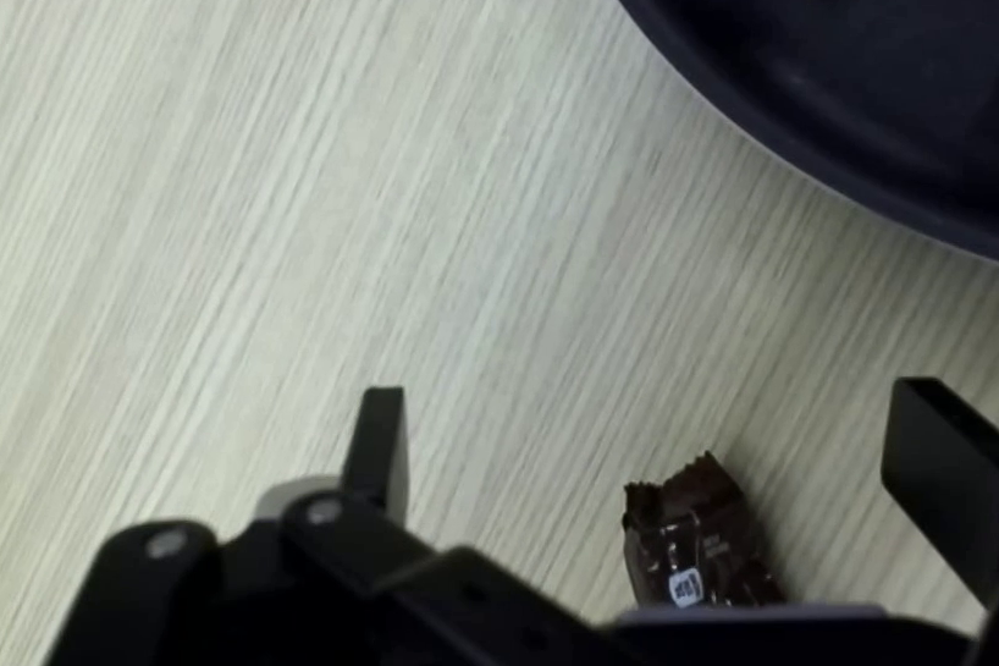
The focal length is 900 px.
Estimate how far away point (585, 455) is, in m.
0.237
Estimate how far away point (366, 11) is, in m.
0.272
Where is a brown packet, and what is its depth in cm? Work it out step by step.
Position in the image: (701, 535)
Edge pixels: (627, 570), (760, 522)
Size in the image = √((760 − 627)² + (570 − 522)²) = 141 px
Real size ≈ 3.4 cm
Distance from the camera = focal length × real size ÷ size in the image = 900 × 3.4 ÷ 141 = 21.7 cm
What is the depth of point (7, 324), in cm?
30.9
